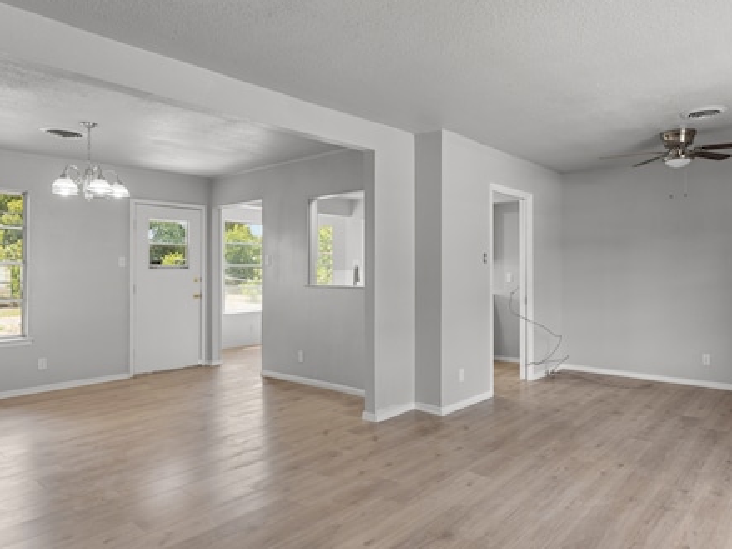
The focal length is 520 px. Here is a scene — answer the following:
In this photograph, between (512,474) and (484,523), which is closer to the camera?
(484,523)

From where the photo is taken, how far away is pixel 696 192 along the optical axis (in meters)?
5.43

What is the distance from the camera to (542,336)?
620 cm

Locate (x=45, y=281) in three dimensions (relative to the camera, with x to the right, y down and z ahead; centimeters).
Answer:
(-351, 7, 623)

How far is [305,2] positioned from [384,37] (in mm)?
496

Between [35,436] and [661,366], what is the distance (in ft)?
20.2

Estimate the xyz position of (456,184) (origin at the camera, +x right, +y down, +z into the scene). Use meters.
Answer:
(0.86, -0.85, 4.84)

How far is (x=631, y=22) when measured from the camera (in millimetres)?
2453

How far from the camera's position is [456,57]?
2.99m

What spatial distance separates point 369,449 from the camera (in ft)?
12.7

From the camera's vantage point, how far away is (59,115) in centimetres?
454

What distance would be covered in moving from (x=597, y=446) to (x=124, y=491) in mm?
3191

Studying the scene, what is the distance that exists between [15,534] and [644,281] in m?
5.97

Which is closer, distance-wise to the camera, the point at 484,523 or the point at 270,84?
the point at 484,523

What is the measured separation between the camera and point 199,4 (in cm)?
250

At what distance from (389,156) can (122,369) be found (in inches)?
174

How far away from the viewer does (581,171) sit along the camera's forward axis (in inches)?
249

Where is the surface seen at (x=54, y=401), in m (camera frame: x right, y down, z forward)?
(-3.14, 1.29, 5.74)

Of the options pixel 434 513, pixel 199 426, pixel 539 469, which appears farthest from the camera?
pixel 199 426

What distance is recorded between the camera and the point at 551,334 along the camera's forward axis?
6.32m

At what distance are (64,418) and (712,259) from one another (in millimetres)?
6656

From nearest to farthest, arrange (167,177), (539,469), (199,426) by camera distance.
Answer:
1. (539,469)
2. (199,426)
3. (167,177)
